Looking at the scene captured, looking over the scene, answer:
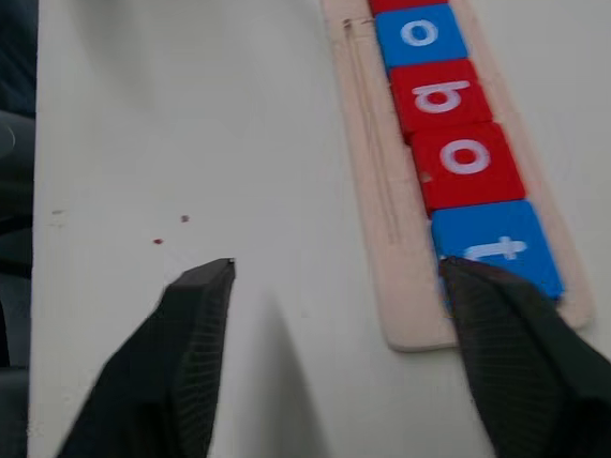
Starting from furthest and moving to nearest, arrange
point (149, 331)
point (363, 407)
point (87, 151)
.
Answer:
point (87, 151) > point (363, 407) > point (149, 331)

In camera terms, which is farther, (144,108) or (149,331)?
(144,108)

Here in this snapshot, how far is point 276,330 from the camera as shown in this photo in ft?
0.459

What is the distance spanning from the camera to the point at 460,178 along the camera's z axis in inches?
5.79

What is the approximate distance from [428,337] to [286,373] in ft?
0.152

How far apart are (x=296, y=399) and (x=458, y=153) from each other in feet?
0.330

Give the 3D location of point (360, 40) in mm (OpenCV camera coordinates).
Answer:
(24, -83, 186)

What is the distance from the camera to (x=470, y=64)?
168mm

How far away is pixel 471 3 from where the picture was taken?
0.646ft

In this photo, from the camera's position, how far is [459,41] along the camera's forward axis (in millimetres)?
174

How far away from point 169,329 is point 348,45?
158 mm

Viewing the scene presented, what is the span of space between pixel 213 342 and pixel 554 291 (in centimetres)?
10.3

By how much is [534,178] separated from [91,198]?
0.170m

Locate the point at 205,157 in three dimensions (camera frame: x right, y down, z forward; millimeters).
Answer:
(-41, -29, 172)

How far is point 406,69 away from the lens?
17.0cm

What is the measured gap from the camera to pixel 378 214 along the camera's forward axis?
155 millimetres

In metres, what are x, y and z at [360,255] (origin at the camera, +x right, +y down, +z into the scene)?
(0.019, 0.009, 0.149)

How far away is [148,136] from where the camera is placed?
0.585 ft

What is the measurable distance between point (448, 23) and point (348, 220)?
9.7 cm

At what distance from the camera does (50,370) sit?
0.460 ft

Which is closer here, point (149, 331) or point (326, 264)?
point (149, 331)

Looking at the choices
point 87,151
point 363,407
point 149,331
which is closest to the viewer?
point 149,331
